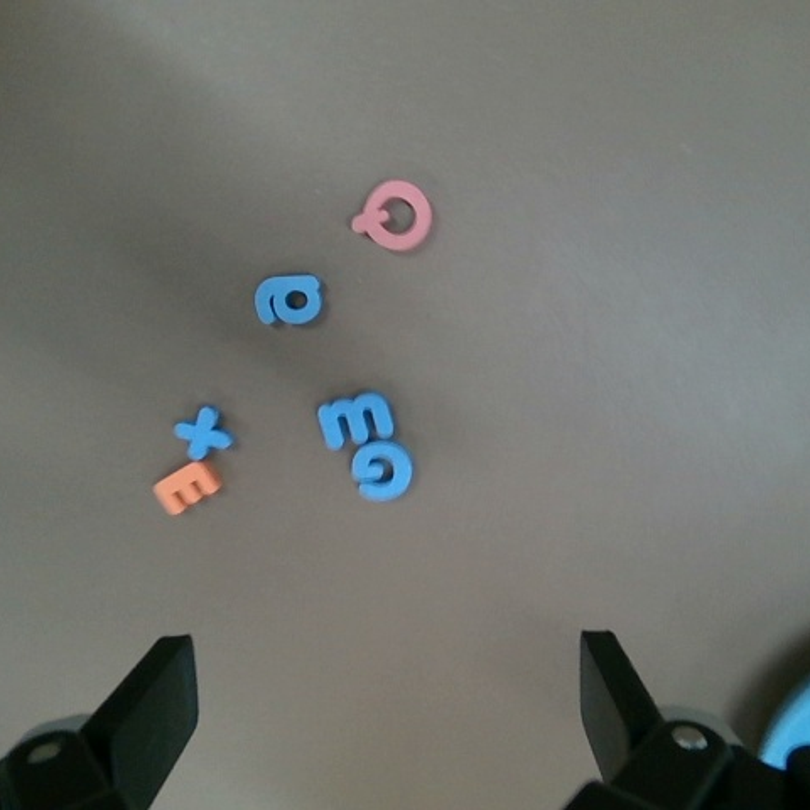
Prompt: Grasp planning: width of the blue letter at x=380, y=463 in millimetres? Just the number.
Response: 32

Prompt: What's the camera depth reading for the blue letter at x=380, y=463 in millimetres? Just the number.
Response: 349

